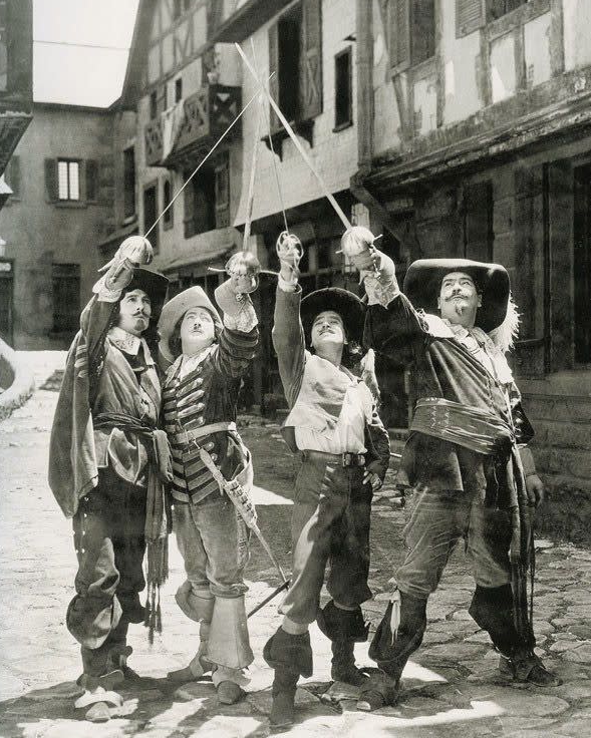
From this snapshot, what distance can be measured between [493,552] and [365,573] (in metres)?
0.56

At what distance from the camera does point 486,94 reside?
871 centimetres

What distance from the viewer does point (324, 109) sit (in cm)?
1124

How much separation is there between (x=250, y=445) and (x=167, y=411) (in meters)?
6.74

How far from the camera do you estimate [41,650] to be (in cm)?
473

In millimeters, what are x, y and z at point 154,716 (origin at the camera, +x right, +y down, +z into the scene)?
(-563, 1382, 3798)

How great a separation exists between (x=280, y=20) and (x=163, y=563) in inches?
375

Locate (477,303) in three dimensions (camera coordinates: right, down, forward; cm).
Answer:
(79, -29, 417)

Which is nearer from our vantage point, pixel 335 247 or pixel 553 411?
pixel 553 411

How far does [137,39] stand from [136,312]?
5.36 meters

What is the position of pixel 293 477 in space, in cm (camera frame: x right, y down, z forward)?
(-2, 113, 992)

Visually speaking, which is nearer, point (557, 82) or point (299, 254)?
point (299, 254)

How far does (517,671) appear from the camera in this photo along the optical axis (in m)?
4.20

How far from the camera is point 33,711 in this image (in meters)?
3.88

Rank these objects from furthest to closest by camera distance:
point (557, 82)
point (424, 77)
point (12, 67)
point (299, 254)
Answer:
point (424, 77), point (557, 82), point (12, 67), point (299, 254)

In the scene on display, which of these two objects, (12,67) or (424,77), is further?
(424,77)

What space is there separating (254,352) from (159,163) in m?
6.04

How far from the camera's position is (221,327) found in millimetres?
4179

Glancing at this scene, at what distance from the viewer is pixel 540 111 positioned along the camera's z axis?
7.71m

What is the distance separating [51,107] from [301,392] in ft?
14.2

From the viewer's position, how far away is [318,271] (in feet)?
33.8

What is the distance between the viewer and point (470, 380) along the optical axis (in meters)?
4.03

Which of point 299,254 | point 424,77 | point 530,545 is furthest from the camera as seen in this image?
point 424,77
